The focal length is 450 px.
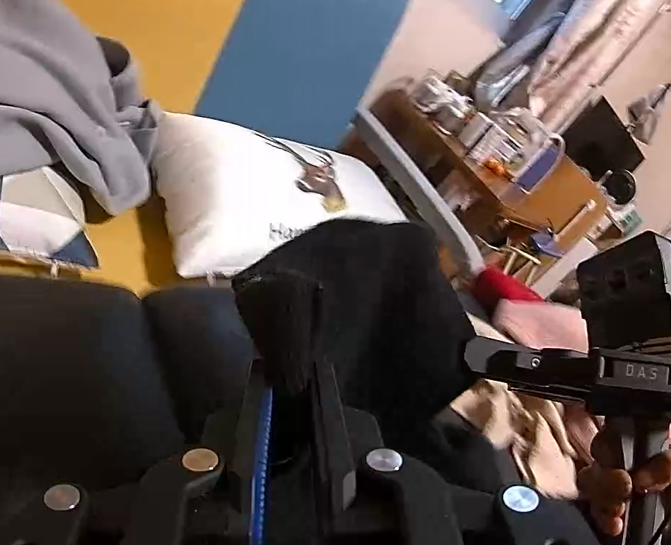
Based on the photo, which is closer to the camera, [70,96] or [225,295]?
[225,295]

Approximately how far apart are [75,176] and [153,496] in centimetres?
48.6

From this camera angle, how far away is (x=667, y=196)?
2343 mm

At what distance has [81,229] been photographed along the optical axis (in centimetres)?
44.6

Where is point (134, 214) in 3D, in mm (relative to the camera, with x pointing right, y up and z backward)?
(-283, 81, -586)

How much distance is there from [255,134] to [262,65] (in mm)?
153

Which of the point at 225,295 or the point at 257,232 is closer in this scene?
the point at 225,295

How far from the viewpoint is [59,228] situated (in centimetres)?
41.6

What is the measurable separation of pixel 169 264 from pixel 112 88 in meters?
0.256

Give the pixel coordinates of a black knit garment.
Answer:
(358, 299)

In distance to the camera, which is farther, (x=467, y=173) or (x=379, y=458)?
(x=467, y=173)

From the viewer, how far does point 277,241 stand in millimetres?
610

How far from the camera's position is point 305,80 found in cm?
81.7

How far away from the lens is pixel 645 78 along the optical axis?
1.725 metres

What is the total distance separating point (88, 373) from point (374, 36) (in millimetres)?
866

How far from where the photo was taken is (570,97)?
1.466 metres

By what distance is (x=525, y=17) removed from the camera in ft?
4.664

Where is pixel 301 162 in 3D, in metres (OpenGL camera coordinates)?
(-0.055, 0.180, -0.718)
